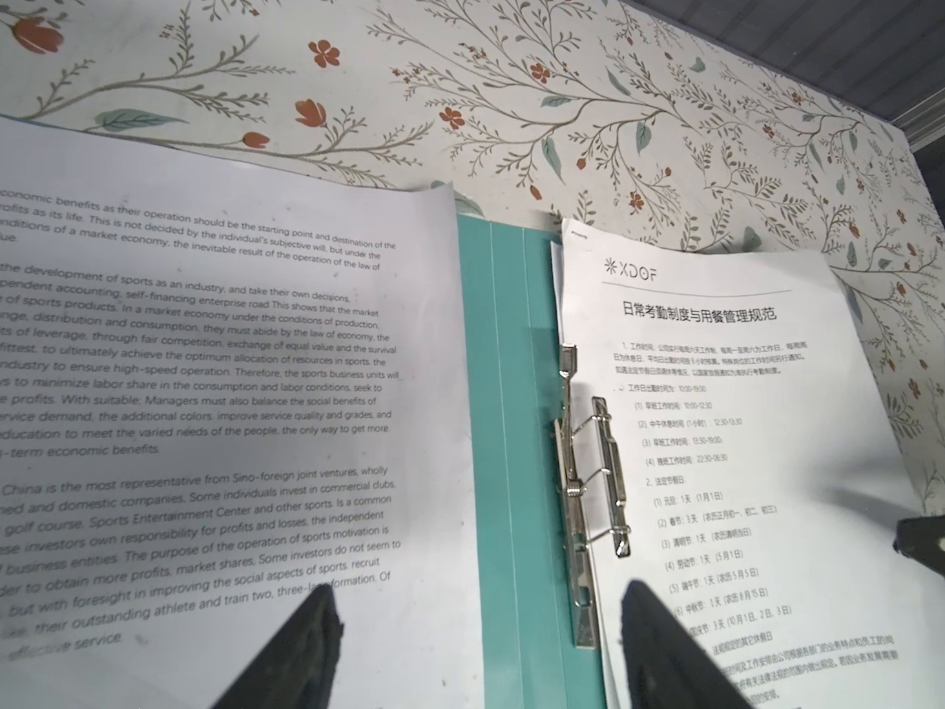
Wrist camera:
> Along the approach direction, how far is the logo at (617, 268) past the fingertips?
approx. 20.3 cm
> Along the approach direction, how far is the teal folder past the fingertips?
approx. 4.8 cm
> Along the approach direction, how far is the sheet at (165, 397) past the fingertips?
approx. 7.8 cm
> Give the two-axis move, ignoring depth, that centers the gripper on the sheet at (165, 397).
11.4 cm left, then 0.3 cm up
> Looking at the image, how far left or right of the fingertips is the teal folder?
3.0 cm right
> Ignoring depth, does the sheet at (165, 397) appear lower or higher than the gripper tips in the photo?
higher
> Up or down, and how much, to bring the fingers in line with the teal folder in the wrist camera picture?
11.1 cm down
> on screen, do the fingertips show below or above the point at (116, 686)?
above
